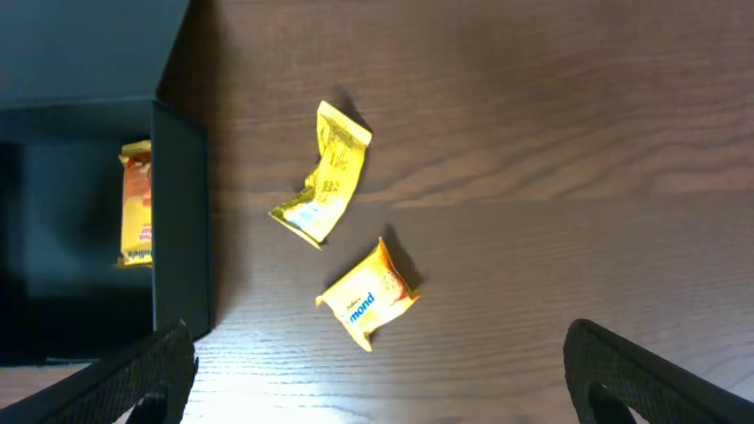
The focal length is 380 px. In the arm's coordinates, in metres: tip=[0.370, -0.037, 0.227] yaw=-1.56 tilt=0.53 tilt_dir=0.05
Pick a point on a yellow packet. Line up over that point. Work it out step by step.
Yellow packet: pixel (310, 213)
Where the gripper would land: (380, 280)
Error right in the picture ≈ -0.055 m
Error up in the picture ≈ 0.053 m
Picture right, in the arm's axes = (cos(yaw), sin(yaw)) = (cos(-1.56), sin(-1.56)) = (0.011, -1.000)
Picture up, in the arm's axes = (-sin(yaw), cos(yaw)) = (1.000, 0.011)
Move = error right × picture right + error up × picture up = -0.055 × (0.011, -1.000) + 0.053 × (1.000, 0.011) = (0.052, 0.056) m
Target = tip + move = (0.370, -0.037) + (0.052, 0.056) = (0.422, 0.019) m
Distance to move = √(0.052² + 0.056²) = 0.076 m
Lined up to begin with (within 0.02 m)? 0.076 ≥ 0.02, so no
